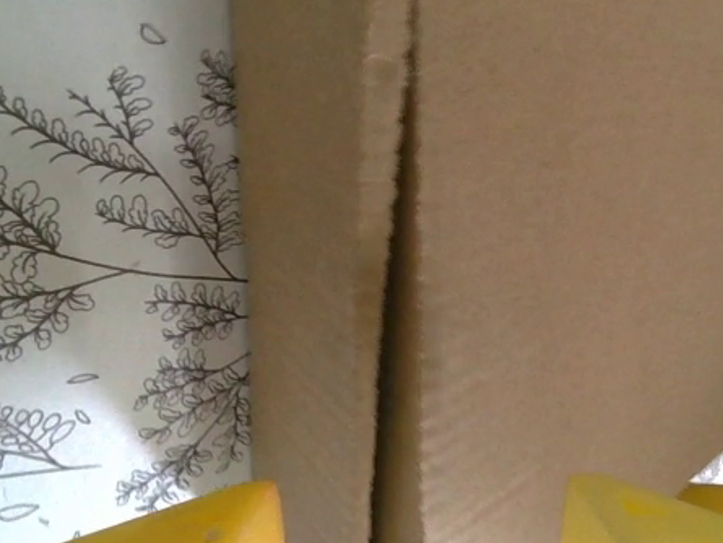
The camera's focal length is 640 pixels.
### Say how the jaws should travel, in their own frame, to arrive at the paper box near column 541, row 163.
1.9 centimeters to the right; 4.3 centimeters up; 3.2 centimeters forward.

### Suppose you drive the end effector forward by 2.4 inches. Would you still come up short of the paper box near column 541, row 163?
No.

